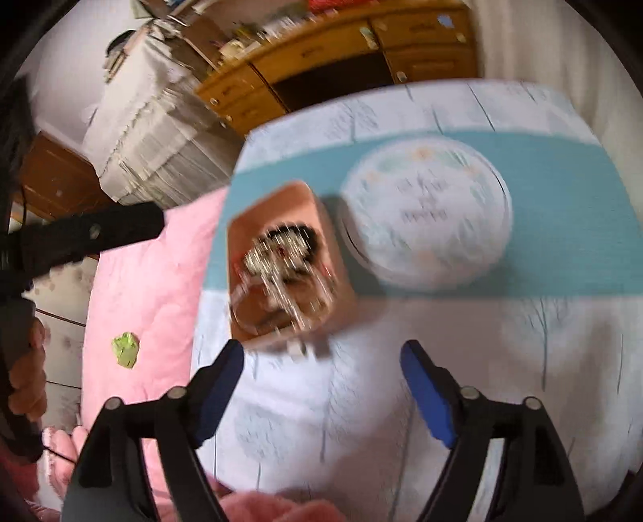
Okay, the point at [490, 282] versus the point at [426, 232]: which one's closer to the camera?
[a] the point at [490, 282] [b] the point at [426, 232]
a

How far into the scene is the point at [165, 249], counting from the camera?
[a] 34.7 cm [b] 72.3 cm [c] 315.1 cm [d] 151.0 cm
b

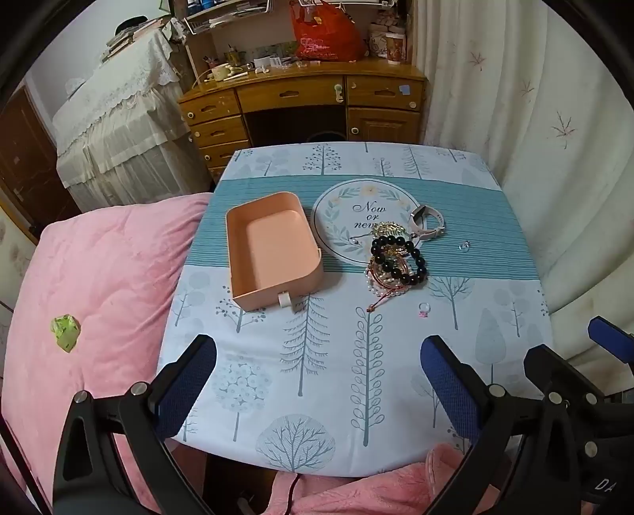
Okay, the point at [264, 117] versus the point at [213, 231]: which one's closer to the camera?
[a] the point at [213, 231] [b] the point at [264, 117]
a

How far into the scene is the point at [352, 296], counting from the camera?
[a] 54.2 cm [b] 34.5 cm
b

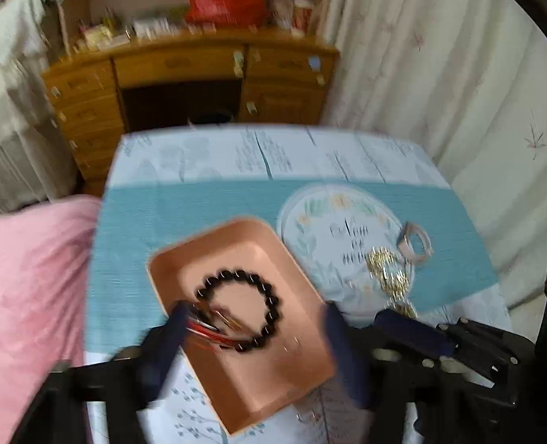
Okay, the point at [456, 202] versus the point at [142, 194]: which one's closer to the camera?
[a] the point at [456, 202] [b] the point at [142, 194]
b

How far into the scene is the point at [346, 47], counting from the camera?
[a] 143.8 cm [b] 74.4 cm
b

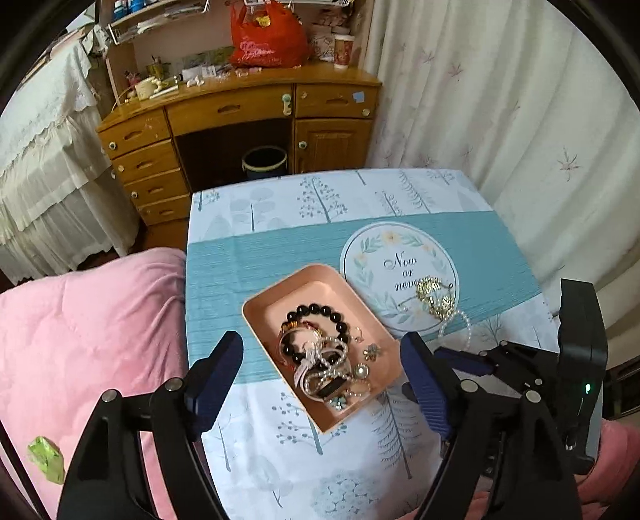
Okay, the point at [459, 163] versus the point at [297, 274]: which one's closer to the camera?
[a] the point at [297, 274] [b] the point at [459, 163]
a

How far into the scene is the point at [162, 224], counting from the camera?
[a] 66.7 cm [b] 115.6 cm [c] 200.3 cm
b

